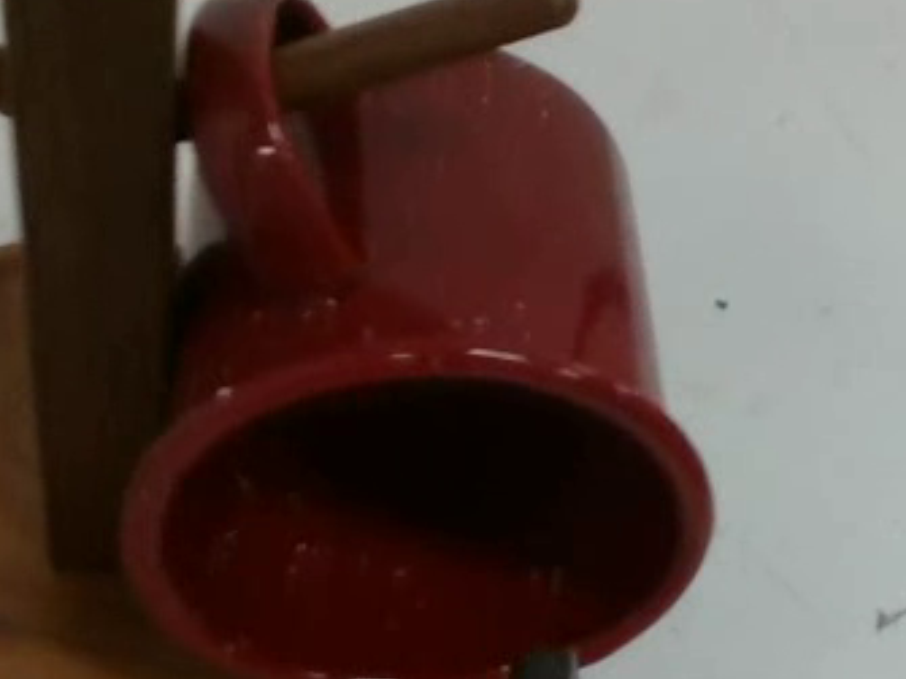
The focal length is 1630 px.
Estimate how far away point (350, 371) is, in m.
0.242
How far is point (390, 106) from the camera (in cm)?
27.9
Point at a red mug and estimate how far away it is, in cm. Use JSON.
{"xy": [423, 477], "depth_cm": 33.0}
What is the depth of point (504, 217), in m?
0.272
